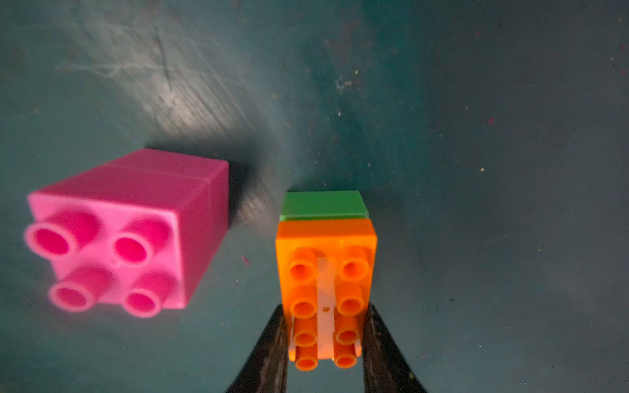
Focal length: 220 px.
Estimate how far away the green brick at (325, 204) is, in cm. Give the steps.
Physical size ≈ 3.2 cm
Edge pixels: (283, 206), (364, 203)
Size in the image = √((364 - 283)² + (206 - 203)²) = 81 px
Depth = focal length · physical size / size in the image = 220 · 3.2 / 81 = 8.7 cm
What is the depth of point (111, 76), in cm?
7.6
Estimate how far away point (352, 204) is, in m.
0.087
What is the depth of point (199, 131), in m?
0.085
